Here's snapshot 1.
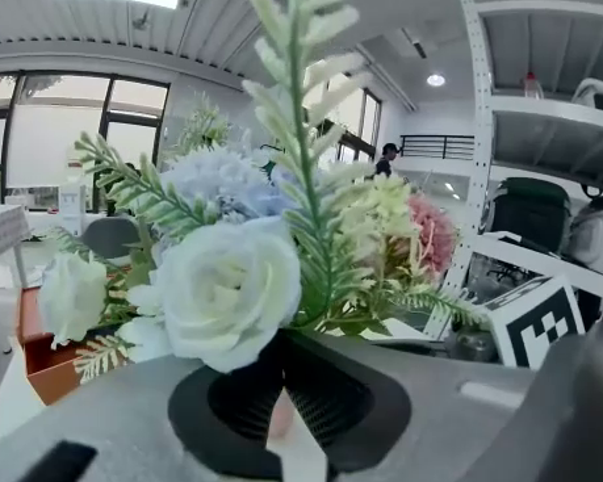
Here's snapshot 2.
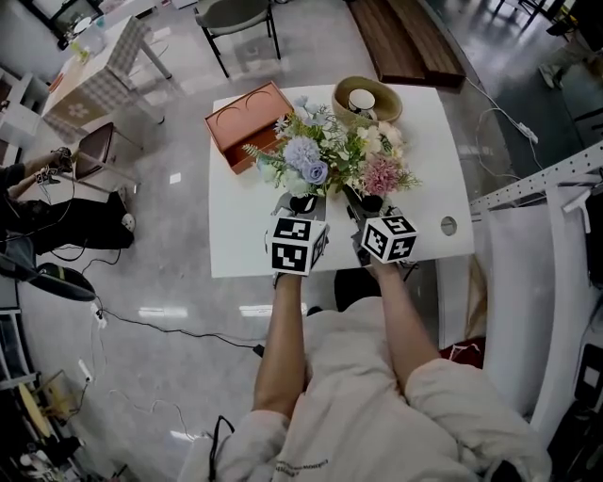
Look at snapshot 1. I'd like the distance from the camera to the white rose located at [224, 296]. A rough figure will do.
The depth is 0.08m.
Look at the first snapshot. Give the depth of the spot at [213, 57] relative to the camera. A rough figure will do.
It's roughly 1.98m from the lens.
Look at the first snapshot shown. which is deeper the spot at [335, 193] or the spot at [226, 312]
The spot at [335, 193] lies farther out.
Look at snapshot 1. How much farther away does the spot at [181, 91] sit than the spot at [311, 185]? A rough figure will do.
It's 2.03m deeper.
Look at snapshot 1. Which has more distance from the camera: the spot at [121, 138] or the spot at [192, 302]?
The spot at [121, 138] is further away.
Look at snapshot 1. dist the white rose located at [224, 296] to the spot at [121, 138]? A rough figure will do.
roughly 3.34m
